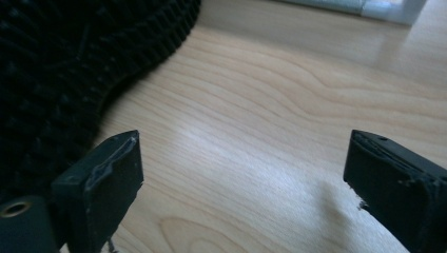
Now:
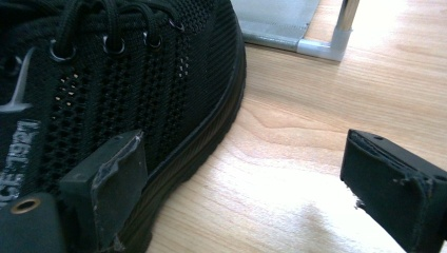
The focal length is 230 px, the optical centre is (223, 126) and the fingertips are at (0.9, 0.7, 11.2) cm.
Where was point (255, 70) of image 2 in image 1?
[313, 32]
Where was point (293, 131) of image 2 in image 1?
[358, 92]
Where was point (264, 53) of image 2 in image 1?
[322, 16]
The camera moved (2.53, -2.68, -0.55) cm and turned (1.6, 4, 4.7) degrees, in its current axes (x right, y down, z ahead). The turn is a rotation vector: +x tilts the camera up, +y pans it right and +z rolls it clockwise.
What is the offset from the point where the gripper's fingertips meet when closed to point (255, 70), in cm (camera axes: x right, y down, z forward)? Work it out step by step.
Match in image 1: (313, 32)
Lens distortion: small
Without the rotation = (313, 32) rotated by (-1.6, -4, -4.7) degrees = (287, 35)
Parallax in y = 35 - 70 = -35 px
Pixels from centre = 35 - 126 = -91 px
Depth = (focal length × move down - pixels from centre × move ahead) / parallax = (230 × (-2.68) - (-91) × (-0.55)) / (-35) = (-616.4 - 50.05) / (-35) = -666.45 / (-35) = 19.0 cm
Right of the camera = (x - centre x) × depth / focal length = (255 - 223) × 19.0 / 230 = 2.6 cm
Down from the camera = (y - centre y) × depth / focal length = (70 - 126) × 19.0 / 230 = -4.6 cm
Offset = (right, down, depth) - fingertips = (2.6, -4.6, 19.0) - (0.9, 0.7, 11.2) = (1.7, -5.3, 7.8) cm
Between the fingers? no
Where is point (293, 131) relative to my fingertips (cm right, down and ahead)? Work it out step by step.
Match in image 1: (358, 92)
Lens distortion: small
Without the rotation = (358, 92) rotated by (-1.6, -4, -4.7) degrees = (334, 90)
Parallax in x = 334 - 293 = 41 px
Pixels from centre = 334 - 223 = 111 px
Depth = (focal length × move right - pixels from centre × move ahead) / parallax = (230 × 2.53 - 111 × (-0.55)) / 41 = (581.9 - (-61.05)) / 41 = 642.95 / 41 = 15.7 cm
Right of the camera = (x - centre x) × depth / focal length = (293 - 223) × 15.7 / 230 = 4.8 cm
Down from the camera = (y - centre y) × depth / focal length = (131 - 126) × 15.7 / 230 = 0.3 cm
Offset = (right, down, depth) - fingertips = (4.8, 0.3, 15.7) - (0.9, 0.7, 11.2) = (3.9, -0.4, 4.5) cm
Between the fingers? no
